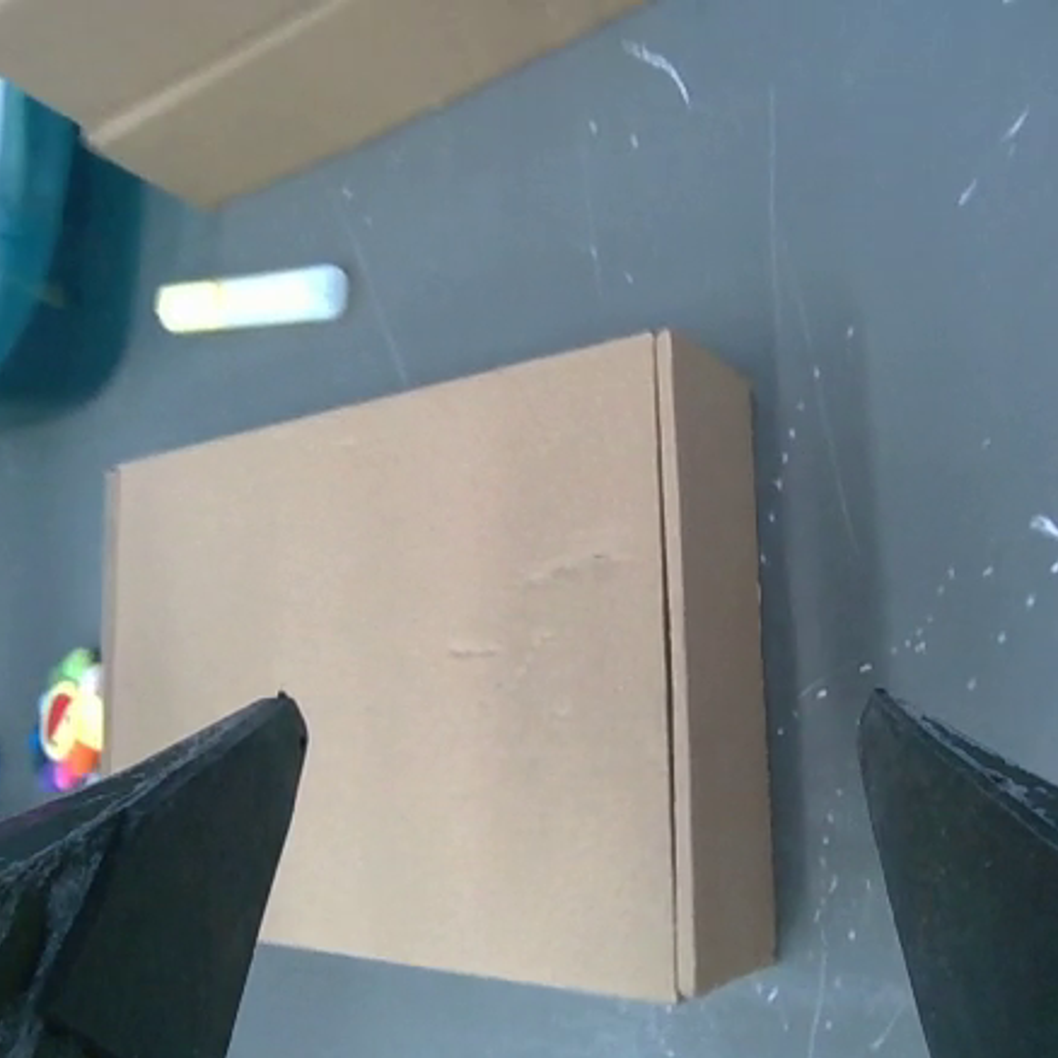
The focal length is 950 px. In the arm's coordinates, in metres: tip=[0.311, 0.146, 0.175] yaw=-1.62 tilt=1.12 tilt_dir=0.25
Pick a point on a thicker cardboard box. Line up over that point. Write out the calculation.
Thicker cardboard box: pixel (493, 573)
Going straight down, the gripper lands at: (868, 729)
Error right in the picture: about -0.091 m
Error up in the picture: about 0.046 m
Picture right, in the arm's axes = (cos(yaw), sin(yaw)) = (cos(-1.62), sin(-1.62)) = (-0.049, -0.999)
Picture up, in the arm's axes = (-sin(yaw), cos(yaw)) = (0.999, -0.049)
Move = error right * picture right + error up * picture up = -0.091 * (-0.049, -0.999) + 0.046 * (0.999, -0.049) = (0.050, 0.089) m
Goal = tip + move = (0.311, 0.146) + (0.050, 0.089) = (0.361, 0.235) m
Distance to move = sqrt(0.050^2 + 0.089^2) = 0.102 m
Lined up to begin with (within 0.02 m)? 0.102 >= 0.02, so no
